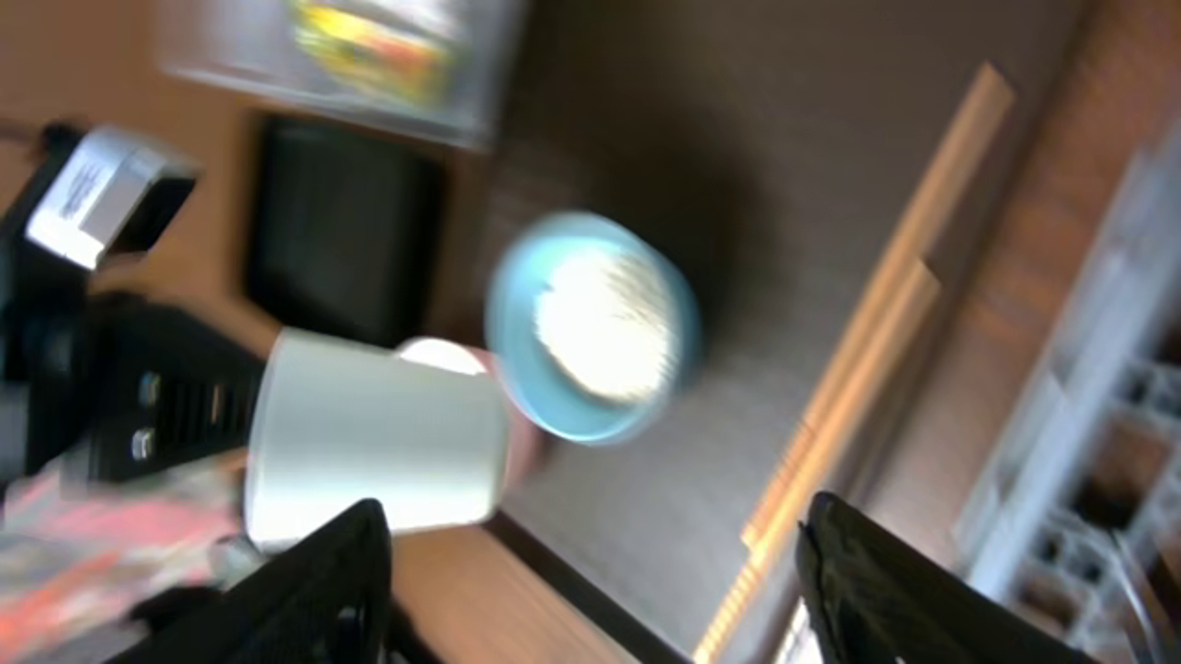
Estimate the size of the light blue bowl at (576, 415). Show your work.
True span ≈ 12.4 cm
Edges: (502, 262), (670, 397)
Span in the image = sqrt((670 - 502)^2 + (397 - 262)^2) = 216 px
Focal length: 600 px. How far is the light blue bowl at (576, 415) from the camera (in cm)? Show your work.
Distance = focal length * true span / span in the image = 600 * 12.4 / 216 = 34.4 cm
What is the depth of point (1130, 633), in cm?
21.2
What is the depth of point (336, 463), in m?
0.204
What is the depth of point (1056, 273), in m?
0.230
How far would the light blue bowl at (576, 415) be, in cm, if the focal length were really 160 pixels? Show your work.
Distance = focal length * true span / span in the image = 160 * 12.4 / 216 = 9.2 cm
